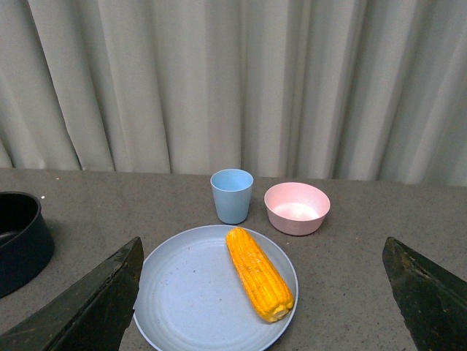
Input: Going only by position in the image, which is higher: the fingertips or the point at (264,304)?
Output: the fingertips
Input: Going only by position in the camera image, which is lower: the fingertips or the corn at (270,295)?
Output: the corn at (270,295)
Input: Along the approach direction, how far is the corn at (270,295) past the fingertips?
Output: 0.162 m
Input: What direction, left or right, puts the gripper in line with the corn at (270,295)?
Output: right
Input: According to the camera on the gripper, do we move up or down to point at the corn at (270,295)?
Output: down
